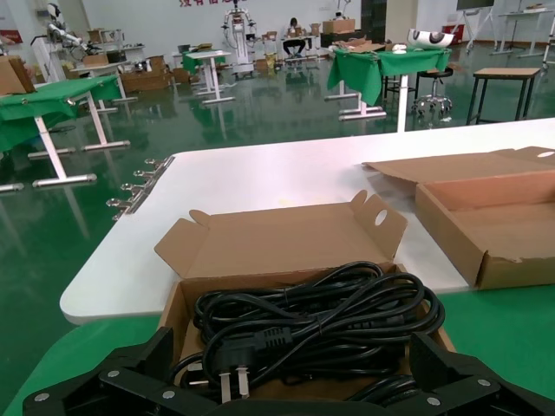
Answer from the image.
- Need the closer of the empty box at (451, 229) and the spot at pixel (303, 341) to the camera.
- the spot at pixel (303, 341)
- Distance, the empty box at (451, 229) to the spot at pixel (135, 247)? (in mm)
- 449 millimetres
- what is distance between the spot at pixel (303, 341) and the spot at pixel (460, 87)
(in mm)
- 5268 millimetres
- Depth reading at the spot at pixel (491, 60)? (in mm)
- 5665 millimetres
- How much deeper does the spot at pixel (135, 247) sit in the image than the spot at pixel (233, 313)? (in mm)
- 195 millimetres
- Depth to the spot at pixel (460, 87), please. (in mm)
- 4591 millimetres
